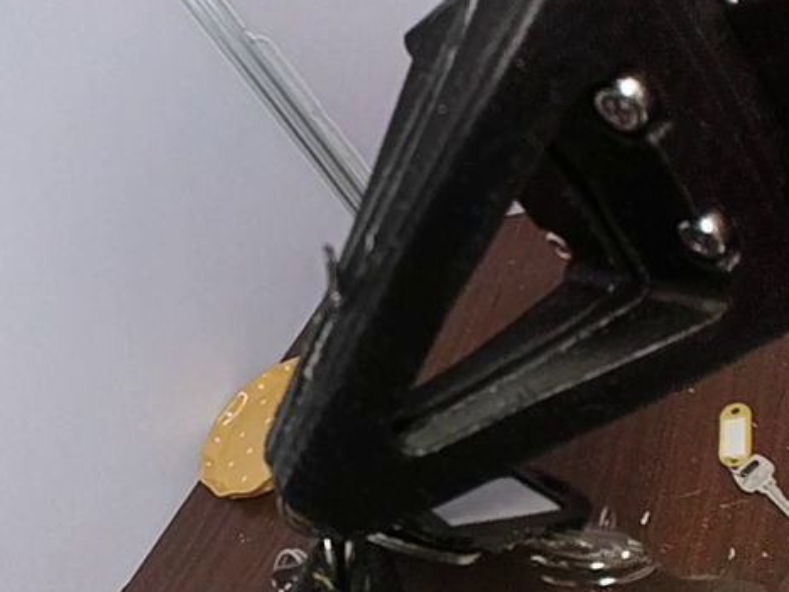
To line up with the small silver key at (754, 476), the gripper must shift right.
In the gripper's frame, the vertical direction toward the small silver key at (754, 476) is down.
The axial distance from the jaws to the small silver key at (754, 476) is 13.2 cm.
